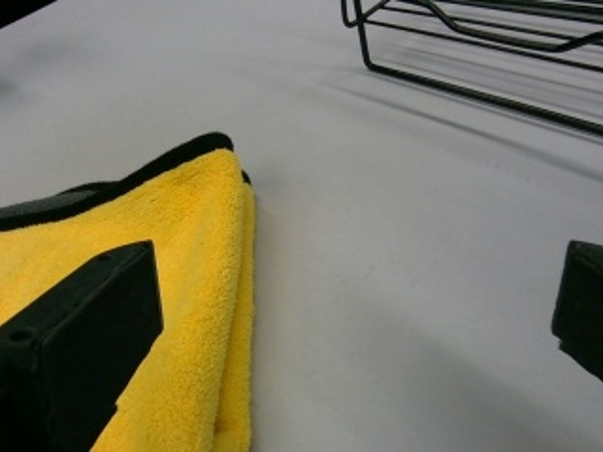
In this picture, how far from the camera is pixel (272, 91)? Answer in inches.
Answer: Around 11.1 inches.
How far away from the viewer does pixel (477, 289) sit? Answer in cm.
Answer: Around 15.5 centimeters.
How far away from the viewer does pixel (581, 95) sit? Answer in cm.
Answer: Around 20.7 centimeters.
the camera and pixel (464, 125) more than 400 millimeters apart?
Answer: No.
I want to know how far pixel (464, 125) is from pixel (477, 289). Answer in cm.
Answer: Around 10.0 centimeters.
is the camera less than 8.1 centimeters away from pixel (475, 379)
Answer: No.
